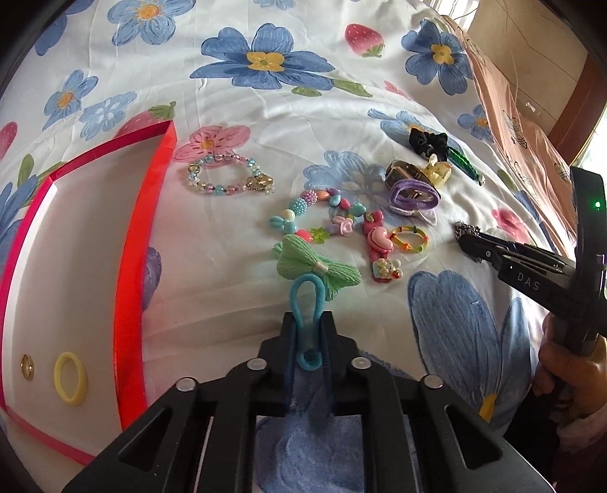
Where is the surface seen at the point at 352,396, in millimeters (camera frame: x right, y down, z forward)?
(15, 45, 66)

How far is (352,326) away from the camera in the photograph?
12.6 centimetres

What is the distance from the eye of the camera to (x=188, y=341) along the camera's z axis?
108mm

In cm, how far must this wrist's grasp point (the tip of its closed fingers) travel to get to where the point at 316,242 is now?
5.6

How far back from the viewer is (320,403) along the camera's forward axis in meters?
0.100

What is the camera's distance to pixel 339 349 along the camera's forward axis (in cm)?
8.8

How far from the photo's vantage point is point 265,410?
6.5 centimetres

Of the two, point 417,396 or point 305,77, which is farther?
point 305,77

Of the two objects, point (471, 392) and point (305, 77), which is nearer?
point (471, 392)

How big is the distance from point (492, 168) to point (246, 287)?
0.625 metres

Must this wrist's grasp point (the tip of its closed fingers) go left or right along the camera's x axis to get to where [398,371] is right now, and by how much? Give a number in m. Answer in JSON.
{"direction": "right", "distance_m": 0.051}

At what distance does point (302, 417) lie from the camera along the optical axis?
0.095 meters

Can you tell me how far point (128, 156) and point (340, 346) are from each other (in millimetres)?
277

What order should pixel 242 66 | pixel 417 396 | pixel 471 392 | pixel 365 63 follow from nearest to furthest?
pixel 417 396 → pixel 471 392 → pixel 242 66 → pixel 365 63

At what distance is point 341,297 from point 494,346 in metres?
0.129

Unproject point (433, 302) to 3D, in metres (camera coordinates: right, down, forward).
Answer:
(0.086, 0.029, 0.142)

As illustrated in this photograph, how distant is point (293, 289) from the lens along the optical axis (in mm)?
121

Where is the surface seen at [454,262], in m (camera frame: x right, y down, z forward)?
(0.126, 0.003, 0.172)

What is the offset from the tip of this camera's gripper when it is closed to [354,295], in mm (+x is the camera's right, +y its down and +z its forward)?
(29, -13, 9)

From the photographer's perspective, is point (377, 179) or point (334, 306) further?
point (377, 179)

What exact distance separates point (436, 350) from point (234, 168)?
211mm

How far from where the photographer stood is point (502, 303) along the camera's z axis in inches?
5.89

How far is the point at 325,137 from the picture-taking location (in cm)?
23.1

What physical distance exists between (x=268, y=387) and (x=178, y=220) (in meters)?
0.138

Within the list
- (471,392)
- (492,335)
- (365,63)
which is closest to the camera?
(471,392)

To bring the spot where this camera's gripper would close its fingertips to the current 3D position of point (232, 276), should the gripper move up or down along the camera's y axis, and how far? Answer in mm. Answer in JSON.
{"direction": "up", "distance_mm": 25}

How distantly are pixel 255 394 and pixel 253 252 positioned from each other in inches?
3.81
